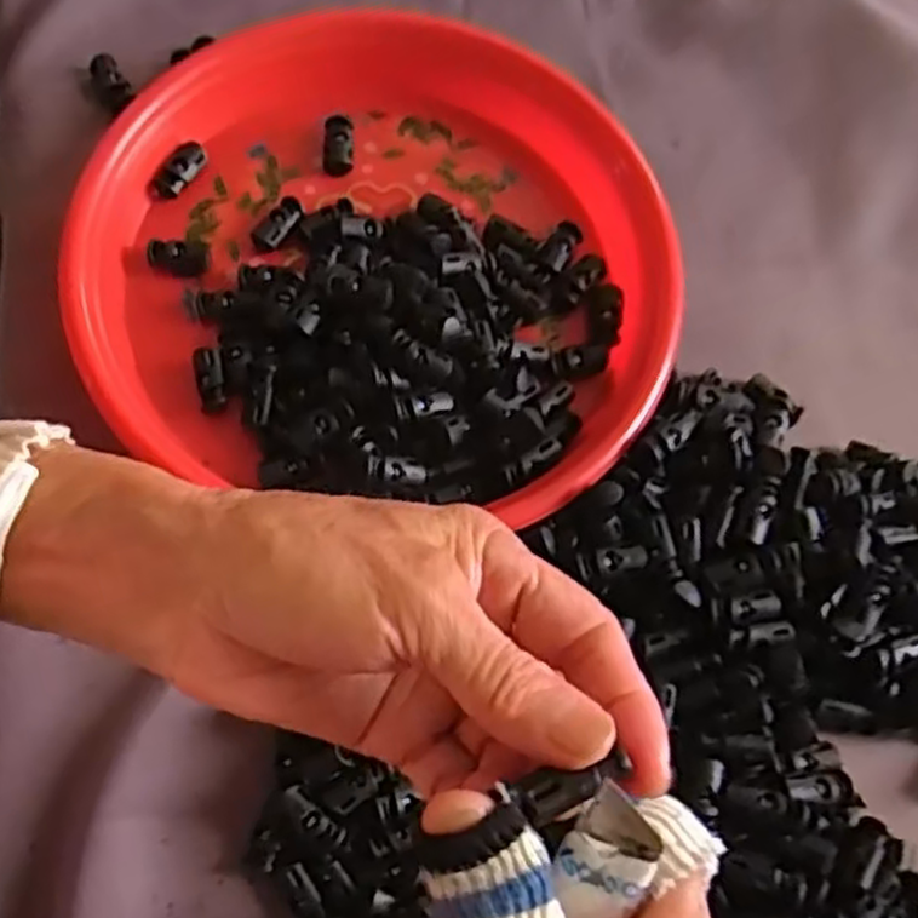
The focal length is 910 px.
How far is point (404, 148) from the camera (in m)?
0.375
